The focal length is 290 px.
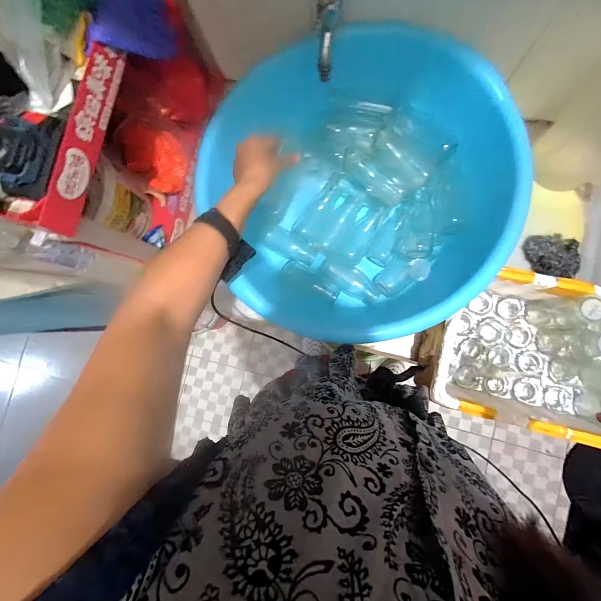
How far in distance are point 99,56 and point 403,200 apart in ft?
1.937

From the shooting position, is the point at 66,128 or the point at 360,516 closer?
the point at 360,516

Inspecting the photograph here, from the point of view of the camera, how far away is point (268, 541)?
15.9cm

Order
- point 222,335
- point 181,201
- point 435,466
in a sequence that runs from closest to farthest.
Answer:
1. point 435,466
2. point 181,201
3. point 222,335

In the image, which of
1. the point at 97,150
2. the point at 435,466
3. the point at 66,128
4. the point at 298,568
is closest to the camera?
the point at 298,568

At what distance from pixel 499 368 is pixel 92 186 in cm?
89.2

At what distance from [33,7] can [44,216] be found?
0.250 meters

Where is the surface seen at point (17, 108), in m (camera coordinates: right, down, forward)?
(-0.418, -0.284, 0.433)

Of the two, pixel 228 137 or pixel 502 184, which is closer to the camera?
pixel 502 184

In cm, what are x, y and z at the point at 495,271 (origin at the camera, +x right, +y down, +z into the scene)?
(31.8, -4.8, 47.7)

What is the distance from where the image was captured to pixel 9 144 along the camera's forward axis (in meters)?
0.384

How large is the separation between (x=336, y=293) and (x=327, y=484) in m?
0.517

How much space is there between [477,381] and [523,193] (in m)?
0.384

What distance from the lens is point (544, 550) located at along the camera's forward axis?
19.0 centimetres

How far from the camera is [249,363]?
1.431m

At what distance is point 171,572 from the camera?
0.442 ft

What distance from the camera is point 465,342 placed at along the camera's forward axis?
637 millimetres

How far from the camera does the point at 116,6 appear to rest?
1.489ft

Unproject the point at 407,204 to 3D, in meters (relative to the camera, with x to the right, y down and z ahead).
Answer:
(0.241, -0.217, 0.660)

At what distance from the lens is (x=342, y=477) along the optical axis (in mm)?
198

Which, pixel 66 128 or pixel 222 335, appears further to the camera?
pixel 222 335

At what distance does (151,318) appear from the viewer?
313mm

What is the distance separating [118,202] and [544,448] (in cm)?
180.7
